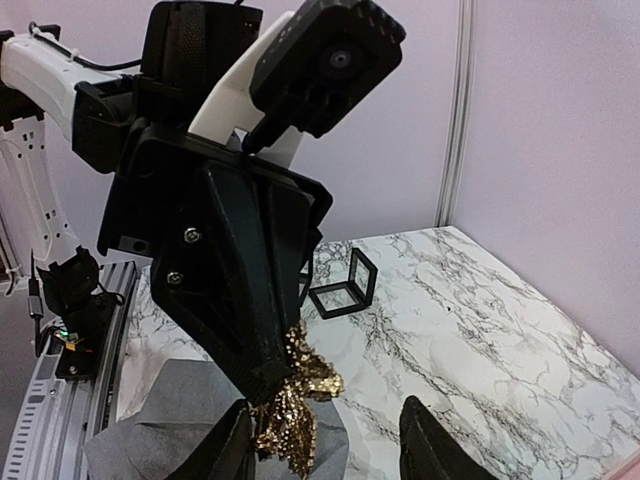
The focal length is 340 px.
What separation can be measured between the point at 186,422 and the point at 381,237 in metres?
0.553

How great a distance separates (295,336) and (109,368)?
0.437 m

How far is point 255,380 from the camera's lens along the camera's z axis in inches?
3.39

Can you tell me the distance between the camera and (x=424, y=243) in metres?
0.713

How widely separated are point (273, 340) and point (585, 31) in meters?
0.621

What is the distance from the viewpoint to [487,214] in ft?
2.235

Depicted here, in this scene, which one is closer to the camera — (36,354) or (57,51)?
(57,51)

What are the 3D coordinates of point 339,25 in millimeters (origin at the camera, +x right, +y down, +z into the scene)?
(5, -65, 90)

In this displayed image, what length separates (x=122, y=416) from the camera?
31.6cm

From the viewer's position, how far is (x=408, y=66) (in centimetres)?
62.6

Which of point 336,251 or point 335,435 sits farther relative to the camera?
point 336,251

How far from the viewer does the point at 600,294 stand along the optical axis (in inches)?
16.59

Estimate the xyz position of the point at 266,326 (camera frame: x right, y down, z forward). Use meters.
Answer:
(-0.015, 0.024, 0.090)

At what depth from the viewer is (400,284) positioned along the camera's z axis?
22.79 inches

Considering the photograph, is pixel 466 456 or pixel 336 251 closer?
pixel 466 456

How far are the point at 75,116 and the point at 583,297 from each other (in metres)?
0.706

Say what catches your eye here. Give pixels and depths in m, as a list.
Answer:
- brooch (297, 404): 0.079 m

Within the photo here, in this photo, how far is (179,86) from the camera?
0.165 m
